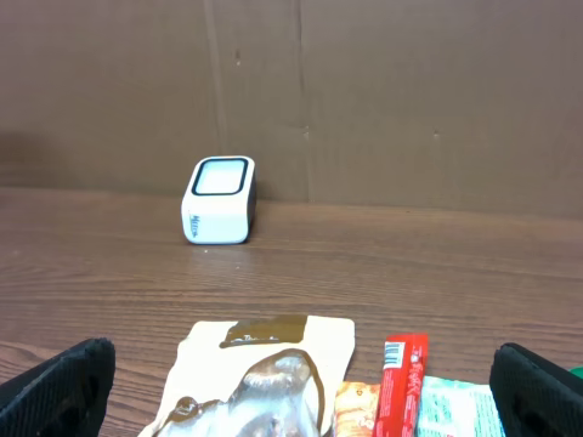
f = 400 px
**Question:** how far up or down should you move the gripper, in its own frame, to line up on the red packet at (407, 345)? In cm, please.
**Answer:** 14.0 cm down

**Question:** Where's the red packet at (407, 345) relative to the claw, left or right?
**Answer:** Right

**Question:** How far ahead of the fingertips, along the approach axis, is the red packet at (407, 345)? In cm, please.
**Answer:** 15.8 cm

